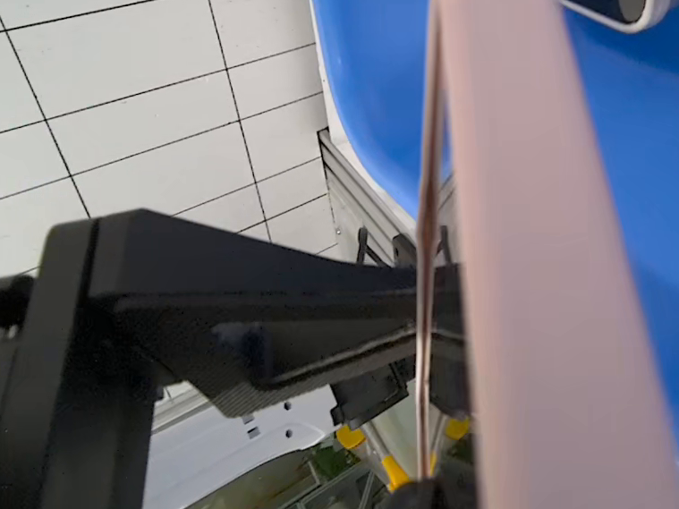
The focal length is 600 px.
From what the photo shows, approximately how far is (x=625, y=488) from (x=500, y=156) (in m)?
0.031

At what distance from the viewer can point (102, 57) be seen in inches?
25.75

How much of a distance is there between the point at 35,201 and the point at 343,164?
0.304m

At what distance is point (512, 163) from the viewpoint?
6.0cm

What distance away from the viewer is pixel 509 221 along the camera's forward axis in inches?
2.23

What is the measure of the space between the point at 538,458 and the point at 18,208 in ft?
2.395

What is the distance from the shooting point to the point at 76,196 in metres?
0.721

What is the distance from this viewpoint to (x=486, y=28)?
68mm

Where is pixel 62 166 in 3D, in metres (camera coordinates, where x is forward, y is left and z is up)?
(0.700, 0.262, 0.089)

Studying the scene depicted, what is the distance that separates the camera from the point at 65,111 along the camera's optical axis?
67.1 centimetres

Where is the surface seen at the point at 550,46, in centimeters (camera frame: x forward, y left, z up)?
(6.6, -2.5, 2.3)

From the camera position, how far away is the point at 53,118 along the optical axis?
0.669 m

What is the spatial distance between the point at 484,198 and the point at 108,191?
720 mm

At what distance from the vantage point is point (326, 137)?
0.787 metres

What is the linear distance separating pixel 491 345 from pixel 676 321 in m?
0.139

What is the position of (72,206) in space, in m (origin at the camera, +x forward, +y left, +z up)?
(0.725, 0.260, 0.054)

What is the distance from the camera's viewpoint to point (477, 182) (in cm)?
6.0

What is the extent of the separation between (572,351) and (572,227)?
0.012 m
